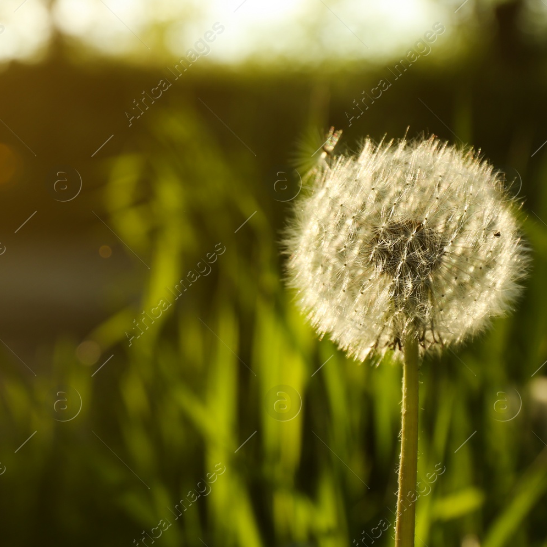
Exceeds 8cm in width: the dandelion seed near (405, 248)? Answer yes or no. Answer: No
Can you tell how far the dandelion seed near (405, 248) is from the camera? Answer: Approx. 15.0cm
